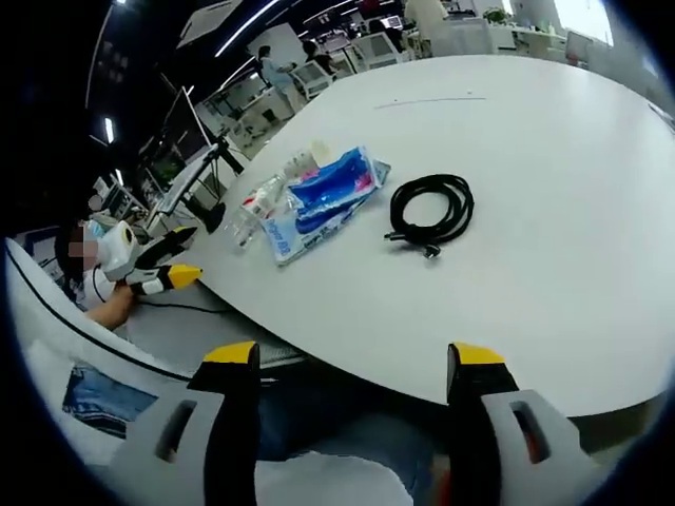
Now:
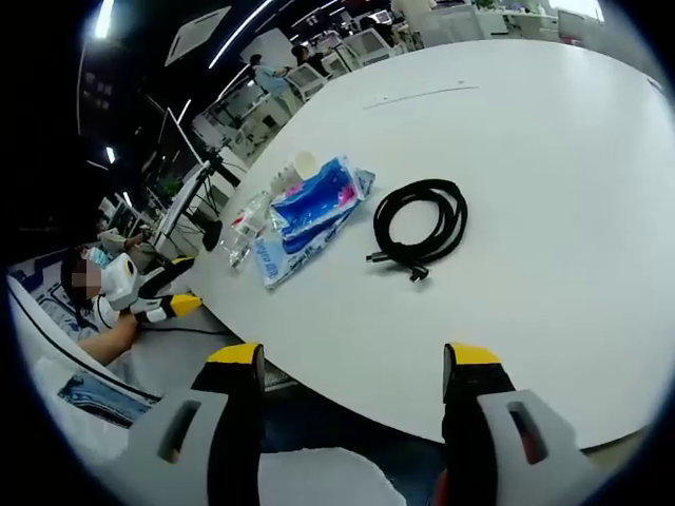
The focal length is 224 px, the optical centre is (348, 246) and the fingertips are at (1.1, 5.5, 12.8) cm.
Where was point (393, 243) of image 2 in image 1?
[407, 224]
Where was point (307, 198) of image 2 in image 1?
[324, 183]
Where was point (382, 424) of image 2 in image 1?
[389, 389]
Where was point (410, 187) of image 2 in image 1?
[423, 179]
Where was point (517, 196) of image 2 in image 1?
[516, 195]
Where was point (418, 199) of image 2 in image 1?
[429, 191]
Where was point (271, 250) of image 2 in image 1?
[283, 229]
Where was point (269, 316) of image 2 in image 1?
[279, 293]
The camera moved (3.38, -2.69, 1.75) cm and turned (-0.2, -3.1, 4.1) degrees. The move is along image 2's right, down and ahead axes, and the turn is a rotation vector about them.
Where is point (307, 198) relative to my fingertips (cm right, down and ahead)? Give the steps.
Same point in image 1: (324, 183)
Lens distortion: small
With the camera's turn undone = (324, 183) rotated by (0.2, 3.1, -4.1) degrees = (332, 184)
Disparity in x = 332 − 307 = 25 px
Pixels from centre = 332 − 348 = -16 px
Depth = (focal length × move right − pixels from centre × move ahead) / disparity = (224 × 3.38 − (-16) × 1.75) / 25 = (757.12 − (-28)) / 25 = 785.12 / 25 = 31.4 cm
Right of the camera ≈ -6.0 cm
Down from the camera ≈ -6.9 cm
Offset = (right, down, depth) − fingertips = (-6.0, -6.9, 31.4) − (1.1, 5.5, 12.8) = (-7.1, -12.4, 18.6) cm
Is that point where the fingertips would close? no
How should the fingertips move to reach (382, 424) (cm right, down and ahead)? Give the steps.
Same point in image 1: (389, 389)
Lens distortion: too large to triangulate
Depth by eye ≈ 14.7 cm
Right of the camera ≈ 2.9 cm
Down from the camera ≈ 15.5 cm
Offset = (right, down, depth) − fingertips = (2.9, 15.5, 14.7) − (1.1, 5.5, 12.8) = (1.8, 10.0, 1.9) cm
Is that point where the fingertips would close? no
